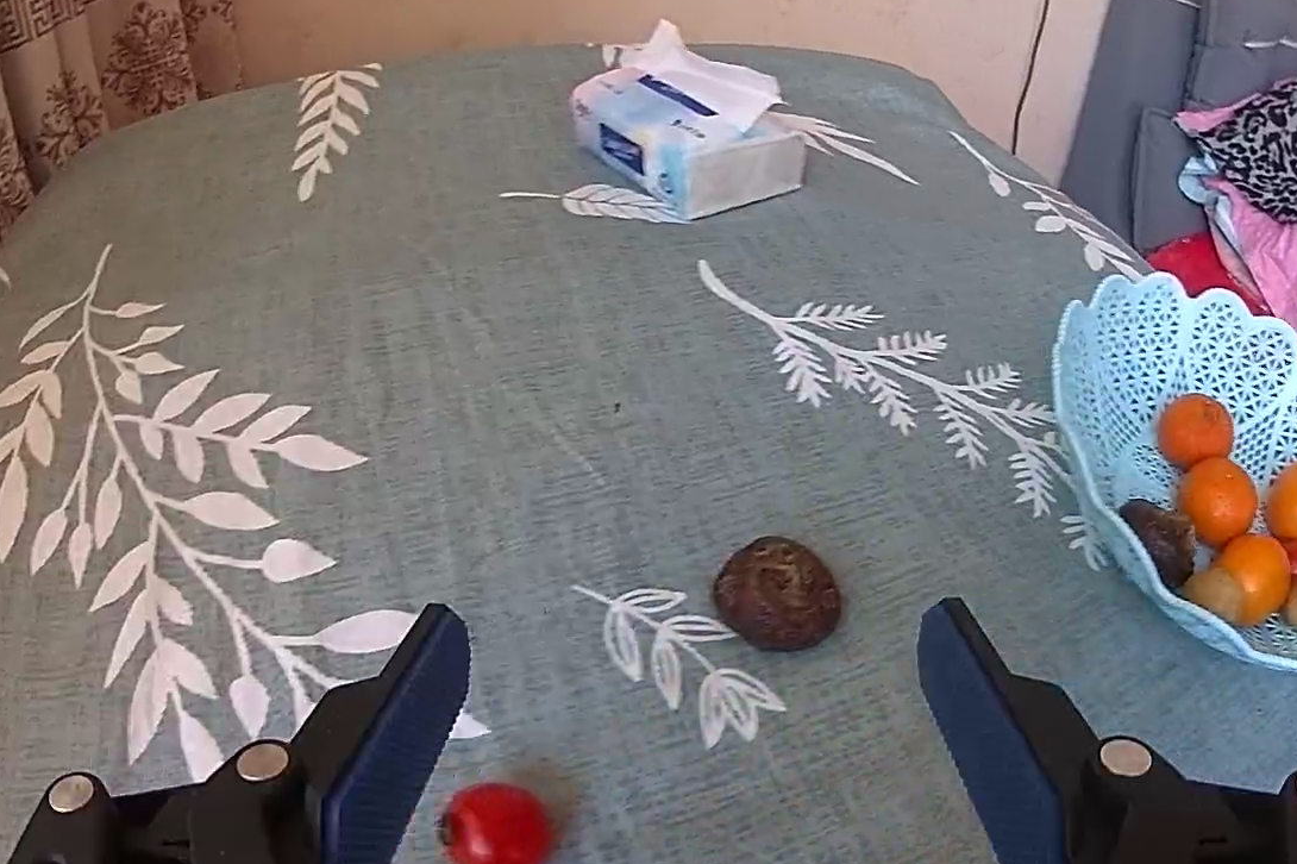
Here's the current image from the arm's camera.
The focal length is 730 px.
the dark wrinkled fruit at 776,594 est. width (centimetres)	4.1
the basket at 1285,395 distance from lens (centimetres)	29.4
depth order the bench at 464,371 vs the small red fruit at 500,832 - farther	bench
